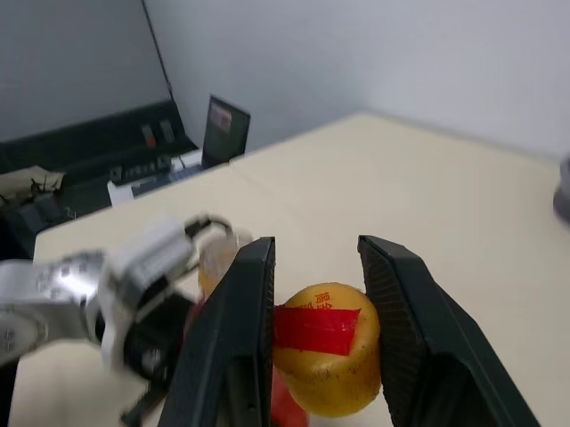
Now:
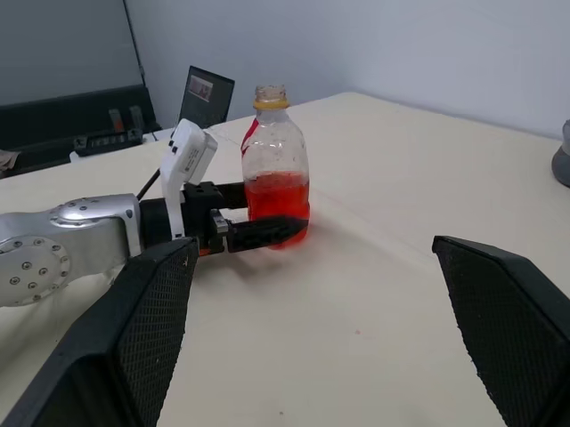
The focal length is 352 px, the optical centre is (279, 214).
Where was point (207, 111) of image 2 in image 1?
[227, 142]
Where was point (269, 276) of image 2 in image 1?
hidden
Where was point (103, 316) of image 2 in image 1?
on the gripper
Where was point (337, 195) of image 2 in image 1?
[343, 238]
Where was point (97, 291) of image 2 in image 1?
hidden
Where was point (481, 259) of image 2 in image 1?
on the gripper
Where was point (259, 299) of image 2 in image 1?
hidden
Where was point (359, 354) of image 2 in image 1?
hidden
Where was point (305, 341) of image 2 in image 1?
hidden
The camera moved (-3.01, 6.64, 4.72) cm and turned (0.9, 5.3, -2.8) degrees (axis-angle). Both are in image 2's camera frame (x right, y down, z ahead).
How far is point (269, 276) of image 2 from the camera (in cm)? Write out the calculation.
Same point in image 1: hidden, so can't triangulate
Depth: about 31.1 cm
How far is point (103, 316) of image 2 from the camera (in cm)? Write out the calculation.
Same point in image 1: it moves with the camera, so can't triangulate
Depth: about 6.2 cm
